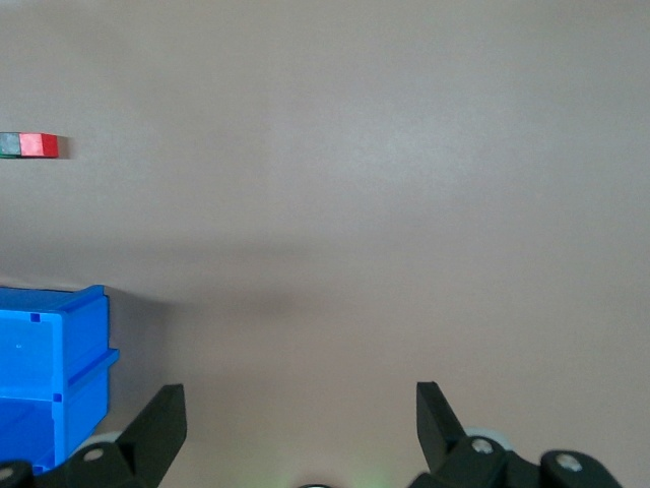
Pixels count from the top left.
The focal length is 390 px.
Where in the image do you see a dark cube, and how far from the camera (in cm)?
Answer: (9,145), 61.1 centimetres
